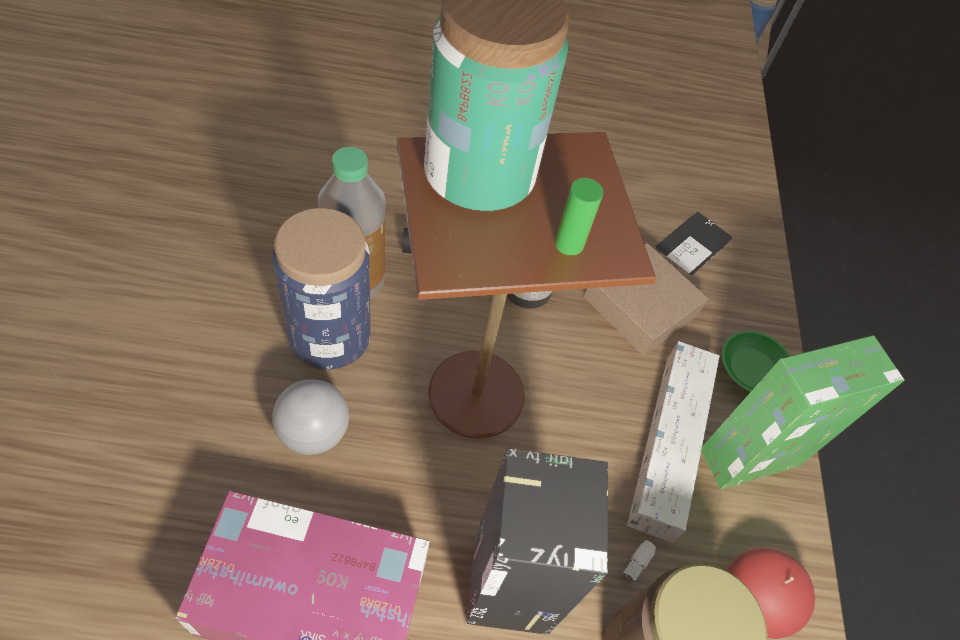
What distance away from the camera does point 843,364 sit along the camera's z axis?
1.925 feet

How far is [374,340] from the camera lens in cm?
75.6

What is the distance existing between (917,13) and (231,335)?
8.657ft

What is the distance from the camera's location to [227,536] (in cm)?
56.9

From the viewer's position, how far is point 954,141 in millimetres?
2138

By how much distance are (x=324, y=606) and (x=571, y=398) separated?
0.313 meters

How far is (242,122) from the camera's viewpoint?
0.901 meters

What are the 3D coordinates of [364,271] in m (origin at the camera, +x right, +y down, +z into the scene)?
(-0.098, -0.041, 0.637)

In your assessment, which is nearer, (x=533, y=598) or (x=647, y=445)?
(x=533, y=598)

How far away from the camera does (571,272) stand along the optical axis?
0.477m

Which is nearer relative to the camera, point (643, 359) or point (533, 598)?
point (533, 598)

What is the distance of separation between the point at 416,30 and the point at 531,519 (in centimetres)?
77.8

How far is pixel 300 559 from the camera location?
22.27 inches

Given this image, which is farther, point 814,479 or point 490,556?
point 814,479

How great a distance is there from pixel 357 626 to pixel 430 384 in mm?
247

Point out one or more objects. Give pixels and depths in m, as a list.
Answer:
- box (539,541): 0.465 m
- ball (310,417): 0.635 m

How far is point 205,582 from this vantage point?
21.63 inches

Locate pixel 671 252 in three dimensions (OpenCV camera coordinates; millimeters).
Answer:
(221, -78, 864)
